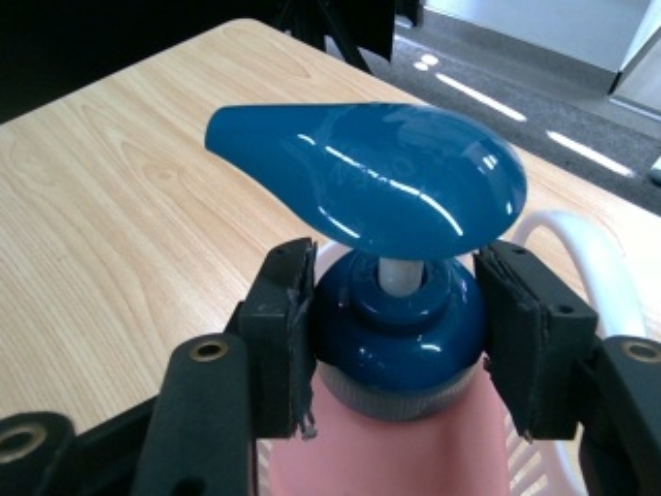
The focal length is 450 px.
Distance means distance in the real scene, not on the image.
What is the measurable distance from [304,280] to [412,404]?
0.100 feet

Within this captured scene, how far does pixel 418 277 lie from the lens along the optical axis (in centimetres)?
7.8

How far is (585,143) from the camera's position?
3.962 feet

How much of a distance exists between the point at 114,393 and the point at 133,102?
274mm

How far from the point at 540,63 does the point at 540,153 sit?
0.419 m

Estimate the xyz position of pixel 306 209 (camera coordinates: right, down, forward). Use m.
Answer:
(-0.003, -0.006, 0.067)

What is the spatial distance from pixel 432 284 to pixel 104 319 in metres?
0.247

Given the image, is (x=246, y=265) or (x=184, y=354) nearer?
(x=184, y=354)

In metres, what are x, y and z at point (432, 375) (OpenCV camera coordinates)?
(0.018, 0.022, 0.077)

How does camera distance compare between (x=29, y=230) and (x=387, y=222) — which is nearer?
(x=387, y=222)

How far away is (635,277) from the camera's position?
0.261 metres

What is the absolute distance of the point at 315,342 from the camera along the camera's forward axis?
0.290ft

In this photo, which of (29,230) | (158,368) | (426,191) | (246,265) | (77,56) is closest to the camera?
(426,191)

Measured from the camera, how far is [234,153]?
7.2 centimetres

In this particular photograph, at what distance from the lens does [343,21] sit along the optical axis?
1.388m

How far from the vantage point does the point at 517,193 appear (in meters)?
0.065

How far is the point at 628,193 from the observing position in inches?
42.76

